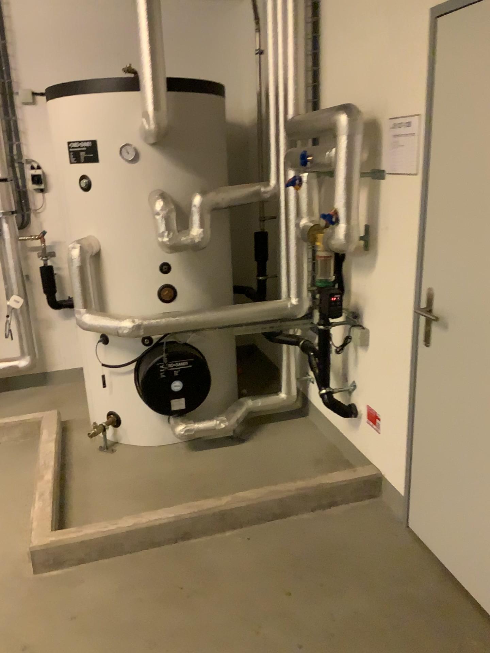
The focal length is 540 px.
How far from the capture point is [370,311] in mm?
2525

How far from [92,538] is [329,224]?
164 centimetres

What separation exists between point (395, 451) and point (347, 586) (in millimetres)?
658

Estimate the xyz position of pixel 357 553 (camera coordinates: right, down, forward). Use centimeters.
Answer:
(47, 96, 223)

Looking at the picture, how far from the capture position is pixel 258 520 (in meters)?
2.43

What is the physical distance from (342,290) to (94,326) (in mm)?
1285

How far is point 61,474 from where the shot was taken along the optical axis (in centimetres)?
265

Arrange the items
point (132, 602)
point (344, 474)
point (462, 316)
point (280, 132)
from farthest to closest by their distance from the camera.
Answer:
point (280, 132), point (344, 474), point (132, 602), point (462, 316)

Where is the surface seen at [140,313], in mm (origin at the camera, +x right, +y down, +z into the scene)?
(-541, -29, 2842)

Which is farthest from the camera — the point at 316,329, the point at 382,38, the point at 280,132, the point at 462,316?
the point at 316,329

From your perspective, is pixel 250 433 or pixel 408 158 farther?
pixel 250 433

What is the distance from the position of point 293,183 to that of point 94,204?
1.03 meters

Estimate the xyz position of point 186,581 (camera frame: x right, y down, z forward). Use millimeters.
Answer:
(-224, 1020, 2113)

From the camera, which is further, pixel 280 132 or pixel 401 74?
pixel 280 132

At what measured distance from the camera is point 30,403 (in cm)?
370

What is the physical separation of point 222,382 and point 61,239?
4.08ft

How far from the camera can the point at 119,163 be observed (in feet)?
8.92

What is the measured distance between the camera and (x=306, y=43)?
2.56 meters

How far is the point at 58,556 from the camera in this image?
2203 mm

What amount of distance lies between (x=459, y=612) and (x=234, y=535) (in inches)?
36.1

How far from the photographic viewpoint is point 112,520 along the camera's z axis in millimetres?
2352

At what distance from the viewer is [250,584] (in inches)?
82.3

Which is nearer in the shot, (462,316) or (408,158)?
(462,316)
